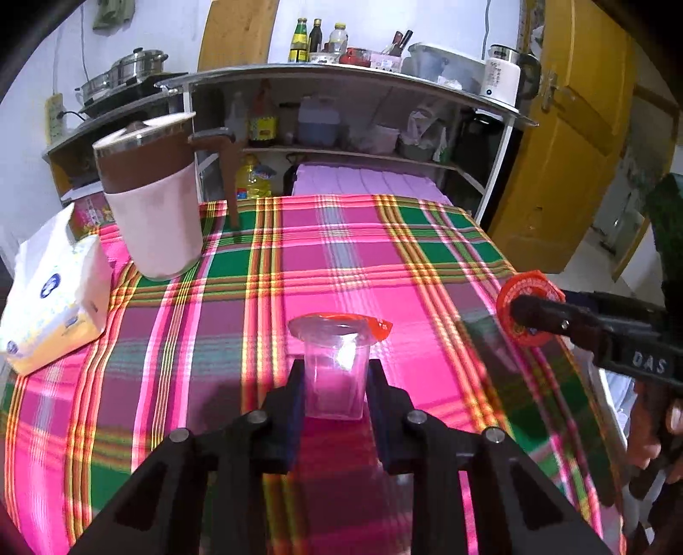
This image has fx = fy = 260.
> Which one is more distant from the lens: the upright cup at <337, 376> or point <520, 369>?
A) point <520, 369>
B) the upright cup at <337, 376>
A) point <520, 369>
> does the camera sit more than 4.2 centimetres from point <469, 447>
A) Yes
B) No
A) Yes
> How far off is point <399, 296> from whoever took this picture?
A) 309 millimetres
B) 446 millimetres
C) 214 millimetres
C) 214 millimetres
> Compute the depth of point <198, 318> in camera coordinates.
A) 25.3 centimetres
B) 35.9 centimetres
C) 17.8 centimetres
C) 17.8 centimetres
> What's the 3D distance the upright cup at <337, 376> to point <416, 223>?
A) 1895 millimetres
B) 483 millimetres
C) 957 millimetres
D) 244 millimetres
D) 244 millimetres
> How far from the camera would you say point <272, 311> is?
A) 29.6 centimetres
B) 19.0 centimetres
B) 19.0 centimetres
